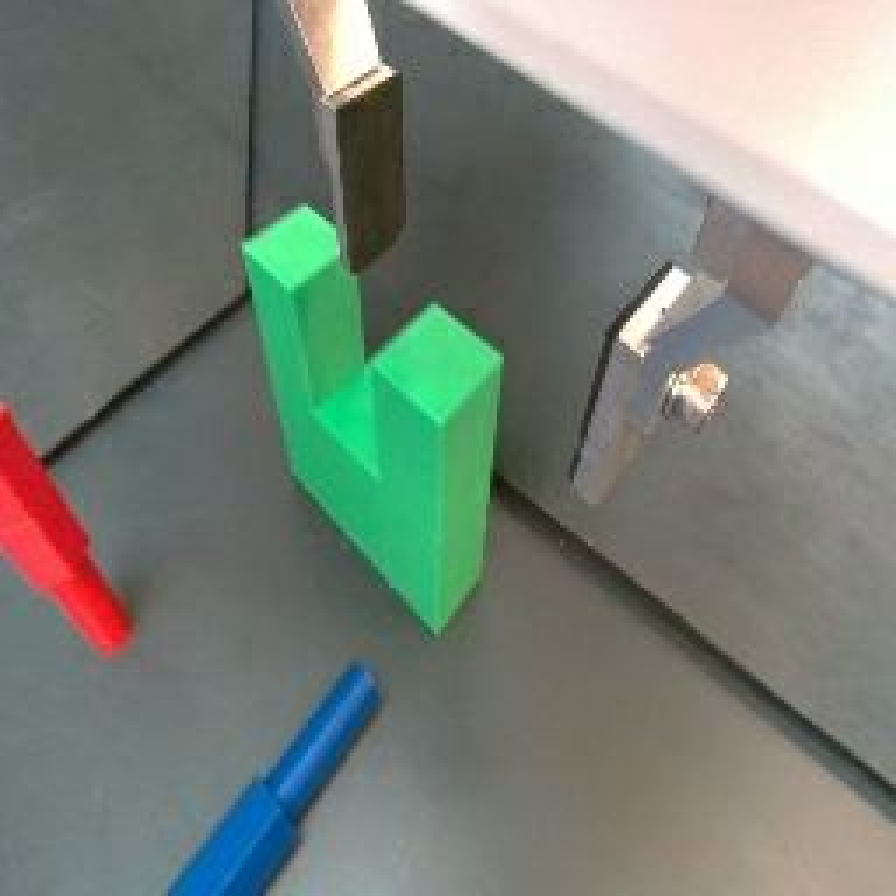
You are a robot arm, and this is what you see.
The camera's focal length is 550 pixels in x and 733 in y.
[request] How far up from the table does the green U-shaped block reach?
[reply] 10.0 centimetres
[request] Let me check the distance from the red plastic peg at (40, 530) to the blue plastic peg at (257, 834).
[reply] 10.3 centimetres
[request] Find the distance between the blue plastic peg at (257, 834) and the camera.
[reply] 17.7 centimetres
